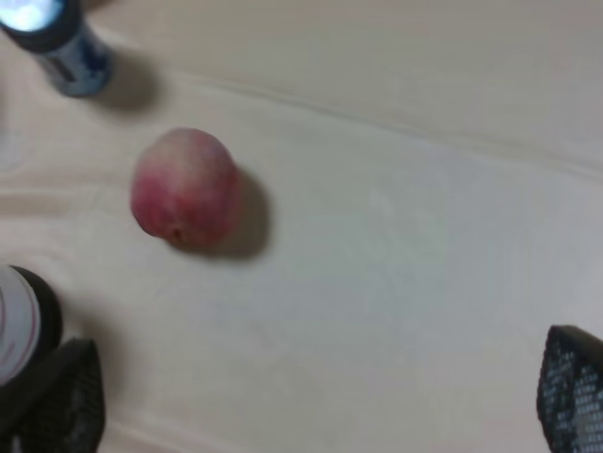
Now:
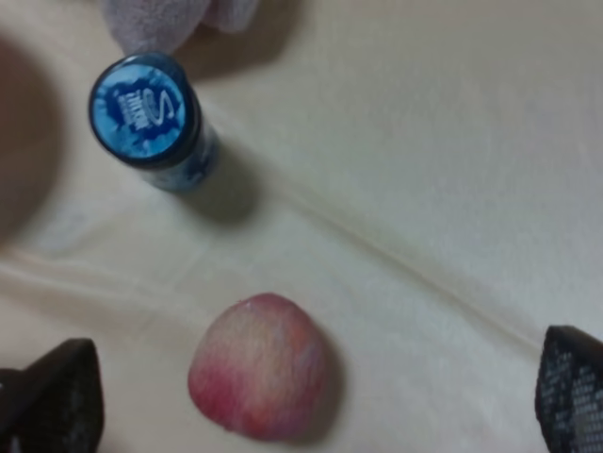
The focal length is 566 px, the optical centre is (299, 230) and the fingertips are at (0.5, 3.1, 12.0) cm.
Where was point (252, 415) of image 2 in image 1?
[179, 196]
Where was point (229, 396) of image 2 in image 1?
[158, 188]
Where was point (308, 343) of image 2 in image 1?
[210, 143]
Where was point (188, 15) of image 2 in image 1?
out of view
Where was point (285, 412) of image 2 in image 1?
[206, 192]
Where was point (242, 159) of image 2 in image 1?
[136, 61]
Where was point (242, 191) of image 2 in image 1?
[142, 84]
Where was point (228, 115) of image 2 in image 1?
[118, 33]
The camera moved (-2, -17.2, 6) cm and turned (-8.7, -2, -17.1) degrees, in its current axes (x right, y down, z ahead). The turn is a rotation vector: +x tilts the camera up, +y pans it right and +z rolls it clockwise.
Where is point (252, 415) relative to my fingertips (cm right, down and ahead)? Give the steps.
In image 1: (179, 196)
Lens distortion: small
Without the rotation = (179, 196) rotated by (8.7, 2, 17.1) degrees = (225, 78)
Shift in y = 78 - 415 = -337 px
Pixels from centre = 78 - 230 = -152 px
Depth = (focal length * move down - pixels from centre * move ahead) / shift = (566 * (-17.2) - (-152) * 6) / (-337) = (-9735.2 - (-912)) / (-337) = -8823.2 / (-337) = 26.2 cm
Right of the camera = (x - centre x) * depth / focal length = (252 - 299) * 26.2 / 566 = -2.2 cm
Down from the camera = (y - centre y) * depth / focal length = (415 - 230) * 26.2 / 566 = 8.6 cm
From the fingertips = (right, down, depth) - fingertips = (-2.2, 8.6, 26.2) - (0.5, 3.1, 12.0) = (-2.7, 5.5, 14.2) cm
Between the fingers? no
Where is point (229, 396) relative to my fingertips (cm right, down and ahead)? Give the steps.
In image 1: (158, 188)
Lens distortion: small
Without the rotation = (158, 188) rotated by (8.7, 2, 17.1) degrees = (207, 64)
Shift in y = 64 - 396 = -332 px
Pixels from centre = 64 - 230 = -166 px
Depth = (focal length * move down - pixels from centre * move ahead) / shift = (566 * (-17.2) - (-166) * 6) / (-332) = (-9735.2 - (-996)) / (-332) = -8739.2 / (-332) = 26.3 cm
Right of the camera = (x - centre x) * depth / focal length = (229 - 299) * 26.3 / 566 = -3.3 cm
Down from the camera = (y - centre y) * depth / focal length = (396 - 230) * 26.3 / 566 = 7.7 cm
From the fingertips = (right, down, depth) - fingertips = (-3.3, 7.7, 26.3) - (0.5, 3.1, 12.0) = (-3.8, 4.6, 14.3) cm
Between the fingers? no
